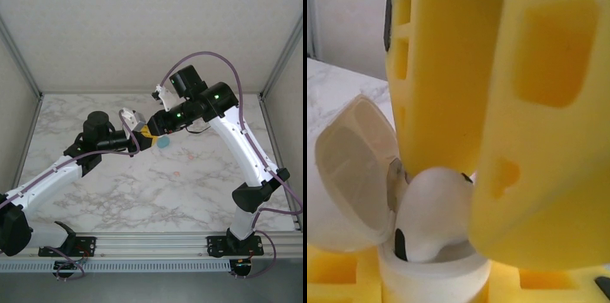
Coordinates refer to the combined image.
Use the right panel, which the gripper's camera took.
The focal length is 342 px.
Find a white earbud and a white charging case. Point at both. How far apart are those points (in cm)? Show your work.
White earbud: pixel (434, 208), depth ≈ 6.0 cm
White charging case: pixel (432, 292), depth ≈ 5.4 cm
Offset across the image ≈ 1.2 cm
Depth offset = 6.0 - 5.4 = 0.6 cm
Straight-line distance = sqrt(offset across the image^2 + depth offset^2) = sqrt(1.2^2 + 0.6^2) = 1.3 cm
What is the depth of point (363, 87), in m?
0.709
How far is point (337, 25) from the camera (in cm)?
77.7
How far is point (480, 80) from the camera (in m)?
0.081
